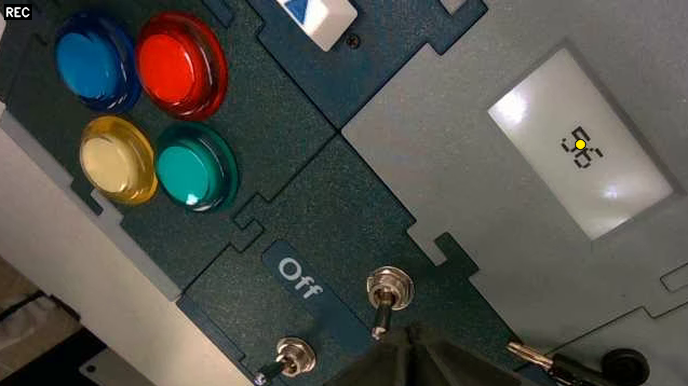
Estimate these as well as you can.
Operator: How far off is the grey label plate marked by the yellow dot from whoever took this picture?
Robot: About 0.133m.
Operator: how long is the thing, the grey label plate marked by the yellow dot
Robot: About 0.052m.
